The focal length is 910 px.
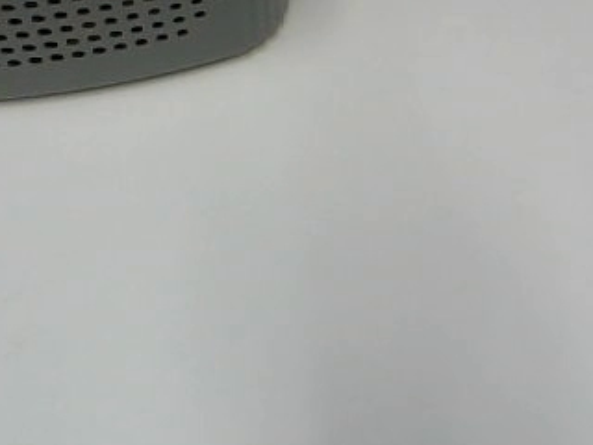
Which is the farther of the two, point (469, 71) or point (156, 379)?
point (469, 71)

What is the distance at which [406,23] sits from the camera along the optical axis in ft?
1.575

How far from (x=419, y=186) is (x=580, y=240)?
0.077 metres

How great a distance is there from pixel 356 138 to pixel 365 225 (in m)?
0.048

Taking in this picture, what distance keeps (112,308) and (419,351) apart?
13.7cm

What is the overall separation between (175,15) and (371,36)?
0.361ft

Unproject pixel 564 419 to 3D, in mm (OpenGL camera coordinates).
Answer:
(109, -80, -381)

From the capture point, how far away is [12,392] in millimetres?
400

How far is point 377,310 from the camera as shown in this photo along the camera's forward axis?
40.7cm

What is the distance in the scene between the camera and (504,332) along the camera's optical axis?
40.0cm

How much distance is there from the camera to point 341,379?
0.394 metres

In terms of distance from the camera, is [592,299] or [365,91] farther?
[365,91]

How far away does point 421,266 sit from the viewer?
0.416 m

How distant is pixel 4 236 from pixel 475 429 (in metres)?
0.230

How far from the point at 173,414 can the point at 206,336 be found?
0.036 meters

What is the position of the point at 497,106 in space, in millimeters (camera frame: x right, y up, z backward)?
(100, 58, -453)

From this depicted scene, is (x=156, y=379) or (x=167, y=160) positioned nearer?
(x=156, y=379)

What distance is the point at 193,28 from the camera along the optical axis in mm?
438

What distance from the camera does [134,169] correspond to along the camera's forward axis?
447 millimetres

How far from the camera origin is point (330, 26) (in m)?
0.481

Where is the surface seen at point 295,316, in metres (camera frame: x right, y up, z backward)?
(0.000, -0.041, -0.408)
